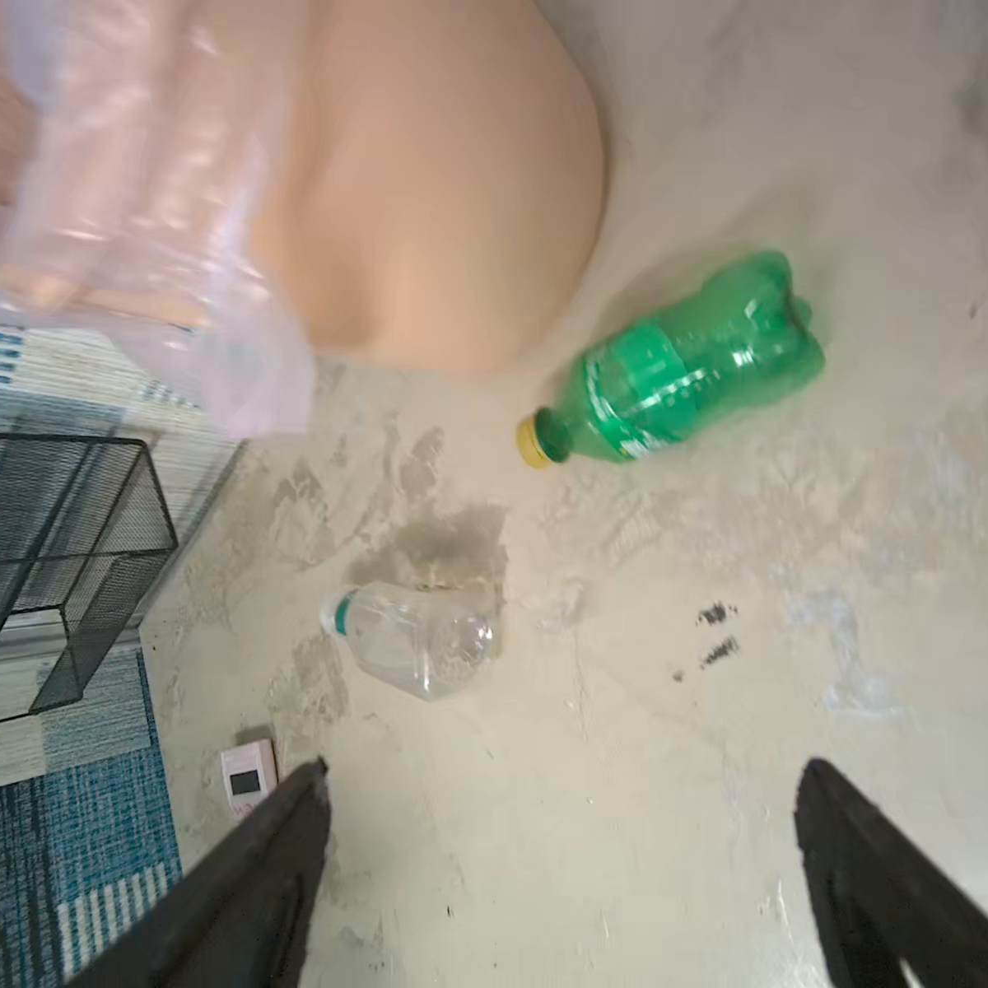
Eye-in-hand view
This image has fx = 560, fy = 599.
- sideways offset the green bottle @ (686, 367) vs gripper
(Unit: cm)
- Approximately 5.9cm to the right.
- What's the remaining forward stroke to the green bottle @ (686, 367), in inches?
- 7.1in ahead.
